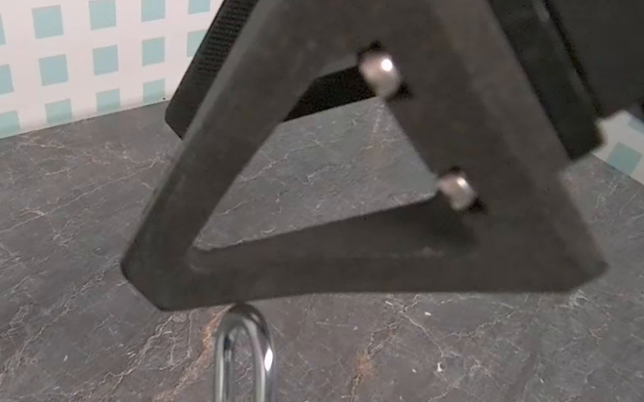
The estimated depth of the point at (x=179, y=42) from the camera is 645 millimetres.
The camera's distance to the point at (x=29, y=191) comes out to 458 millimetres.
Between the point at (x=157, y=6) and the point at (x=519, y=363), the lens is nearest to the point at (x=519, y=363).
From the lens, the point at (x=621, y=291) is about 526 millimetres away.
Judging by eye, the point at (x=403, y=16) is 71 millimetres from the camera.
Going straight from the point at (x=179, y=42) to the point at (x=29, y=191) covers 270 millimetres.
The camera depth at the point at (x=555, y=207) is 86 millimetres.
